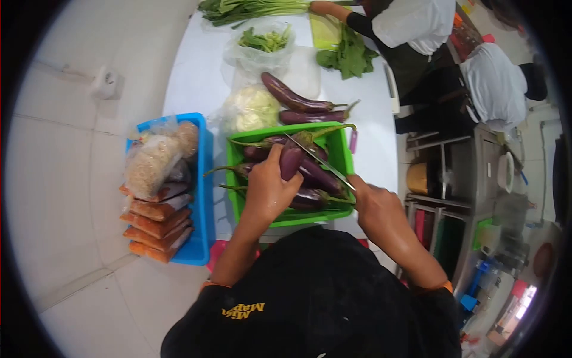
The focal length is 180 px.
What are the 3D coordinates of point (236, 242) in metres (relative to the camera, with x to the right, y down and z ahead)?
(-0.092, 0.112, 0.311)

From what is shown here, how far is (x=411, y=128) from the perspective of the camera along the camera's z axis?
1.402 m

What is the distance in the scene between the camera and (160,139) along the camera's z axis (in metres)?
0.346

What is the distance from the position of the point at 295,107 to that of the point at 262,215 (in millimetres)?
318

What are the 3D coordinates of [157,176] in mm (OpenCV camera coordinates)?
(-281, -9, 323)

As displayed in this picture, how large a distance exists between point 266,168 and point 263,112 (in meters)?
0.217

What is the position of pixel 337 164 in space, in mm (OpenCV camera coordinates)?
(130, -44, 470)

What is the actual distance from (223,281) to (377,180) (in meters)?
0.505

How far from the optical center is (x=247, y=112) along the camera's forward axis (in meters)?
0.436

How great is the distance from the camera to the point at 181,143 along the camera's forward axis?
373 mm

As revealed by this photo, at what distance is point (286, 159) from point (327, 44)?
0.524 meters

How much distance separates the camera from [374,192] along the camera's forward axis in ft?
0.874

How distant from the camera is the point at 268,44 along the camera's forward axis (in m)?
0.463

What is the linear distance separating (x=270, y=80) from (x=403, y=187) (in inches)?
58.16

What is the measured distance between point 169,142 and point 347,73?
22.61 inches

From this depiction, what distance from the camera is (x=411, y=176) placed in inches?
52.27

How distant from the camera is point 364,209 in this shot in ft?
0.883

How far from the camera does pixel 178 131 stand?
0.373 m
